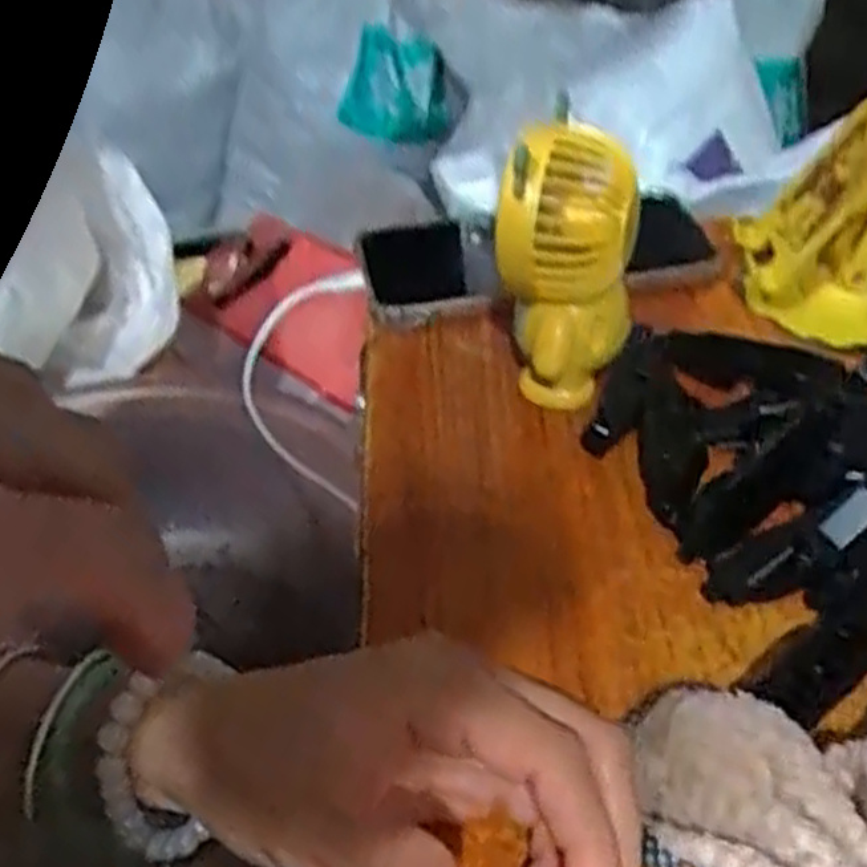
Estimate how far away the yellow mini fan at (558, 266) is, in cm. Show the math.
Opposite edges: (574, 122), (552, 409)
Real size: about 11.2 cm
Size in pixels = sqrt((574 - 552)^2 + (409 - 122)^2) = 288 px
Focal length: about 1060 px
Distance from the camera = focal length * real size / size in pixels = 1060 * 11.2 / 288 = 41.2 cm
